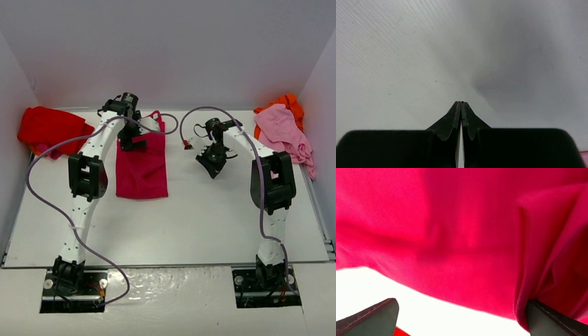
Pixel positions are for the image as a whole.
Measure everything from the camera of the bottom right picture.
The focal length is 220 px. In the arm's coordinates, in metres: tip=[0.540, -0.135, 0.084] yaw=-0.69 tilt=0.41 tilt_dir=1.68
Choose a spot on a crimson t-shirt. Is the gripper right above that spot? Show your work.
Crimson t-shirt: pixel (461, 225)
Going straight down, the gripper lands at: (476, 277)
Offset right in the picture ≈ -0.014 m
Offset up in the picture ≈ 0.039 m
Picture right, in the arm's axes = (cos(yaw), sin(yaw)) = (cos(-0.69), sin(-0.69)) = (0.771, -0.637)
Picture up, in the arm's axes = (-sin(yaw), cos(yaw)) = (0.637, 0.771)
Move = offset right * picture right + offset up * picture up = -0.014 * (0.771, -0.637) + 0.039 * (0.637, 0.771) = (0.014, 0.039) m
New position = tip + move = (0.540, -0.135) + (0.014, 0.039) = (0.554, -0.096) m
Length of the move = sqrt(0.014^2 + 0.039^2) = 0.041 m
Lined up (within 0.02 m)? 0.041 >= 0.02, so no
